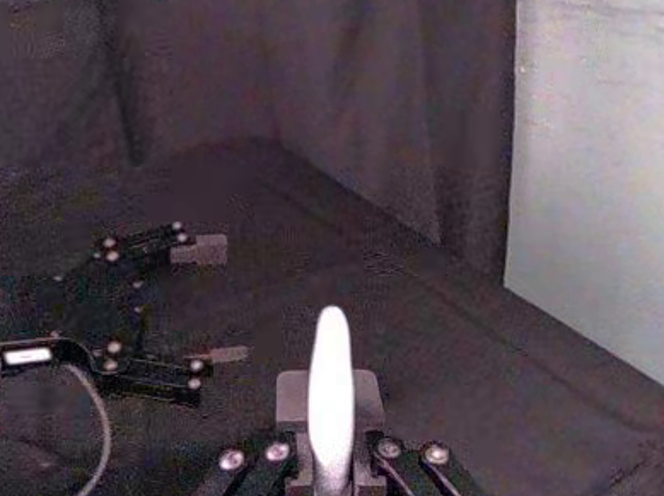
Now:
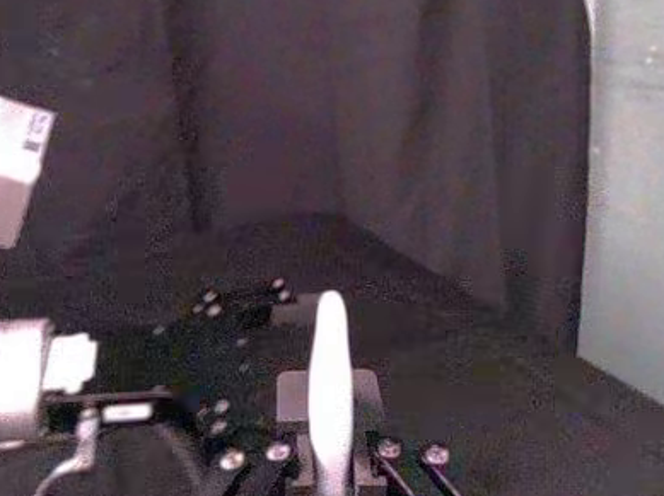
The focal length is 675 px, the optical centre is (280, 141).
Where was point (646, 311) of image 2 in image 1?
[565, 219]
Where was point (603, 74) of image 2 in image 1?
out of view
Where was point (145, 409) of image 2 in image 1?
[45, 352]
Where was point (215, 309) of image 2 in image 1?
[114, 254]
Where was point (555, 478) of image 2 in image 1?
[442, 386]
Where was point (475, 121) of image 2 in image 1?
[405, 43]
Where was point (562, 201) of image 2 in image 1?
[489, 119]
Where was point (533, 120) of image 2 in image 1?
[460, 40]
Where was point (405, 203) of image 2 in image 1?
[339, 125]
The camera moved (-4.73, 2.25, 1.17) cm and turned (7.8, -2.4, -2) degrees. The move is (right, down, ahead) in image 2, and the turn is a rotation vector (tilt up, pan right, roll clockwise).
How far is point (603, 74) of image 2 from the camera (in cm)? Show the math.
Match in image 1: out of view, so can't triangulate
Estimated depth ≈ 80.5 cm
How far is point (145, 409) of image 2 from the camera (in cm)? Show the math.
Match in image 1: (45, 352)
Lens distortion: small
Corrected for the turn = (45, 352) rotated by (-7.8, 2.4, 2) degrees = (56, 446)
Shift in x = 56 - 145 = -89 px
Pixels from centre = 56 - 280 = -224 px
Depth = (focal length * move right - pixels from centre * move ahead) / shift = (675 * (-4.73) - (-224) * 1.17) / (-89) = (-3192.75 - (-262.08)) / (-89) = -2930.67 / (-89) = 32.9 cm
